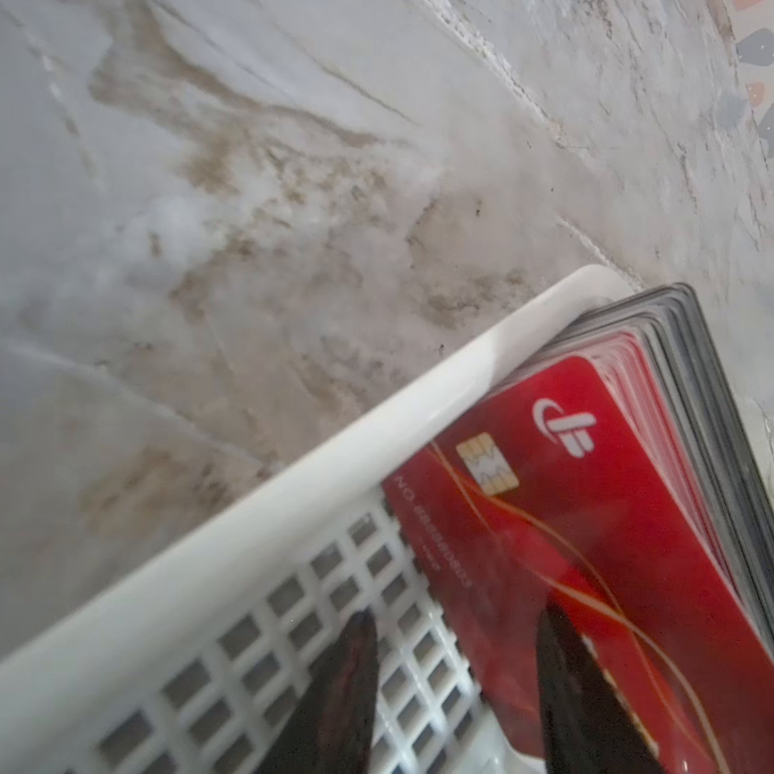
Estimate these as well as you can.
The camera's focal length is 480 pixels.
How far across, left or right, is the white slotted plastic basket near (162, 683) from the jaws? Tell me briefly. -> About 2 in left.
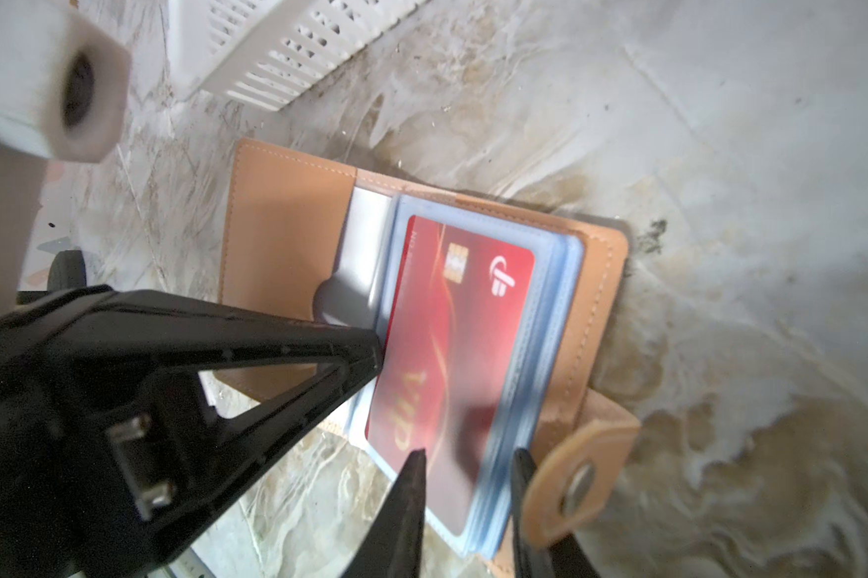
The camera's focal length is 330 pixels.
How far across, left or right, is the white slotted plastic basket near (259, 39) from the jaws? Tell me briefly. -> About 3 in left.
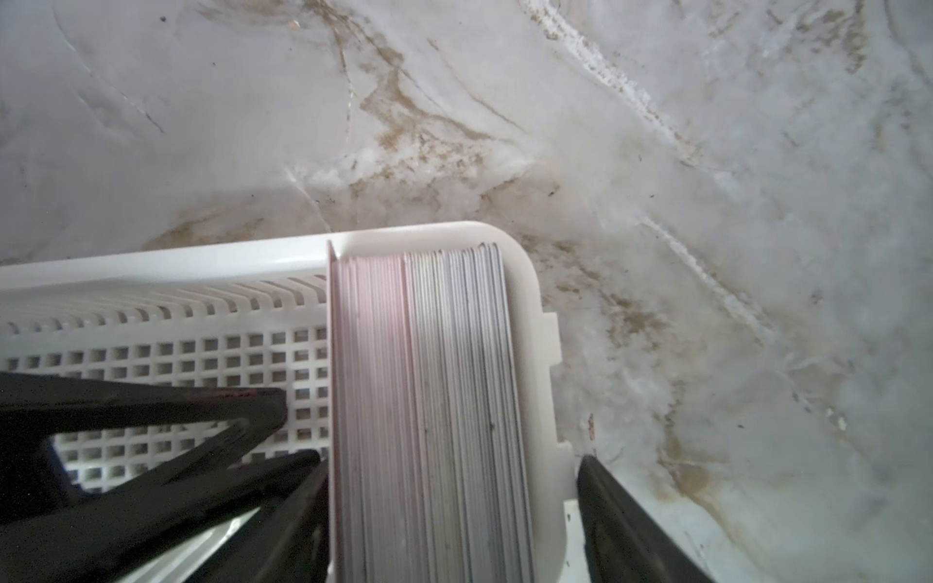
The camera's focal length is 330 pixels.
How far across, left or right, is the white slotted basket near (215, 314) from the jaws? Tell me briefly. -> About 4 in left.
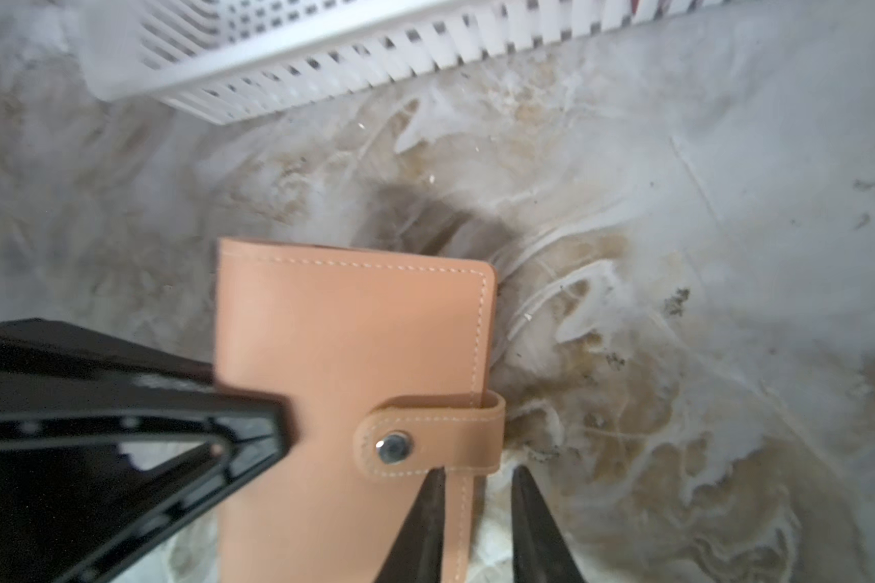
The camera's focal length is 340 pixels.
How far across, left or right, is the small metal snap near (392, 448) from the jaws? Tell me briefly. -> About 1 in left.
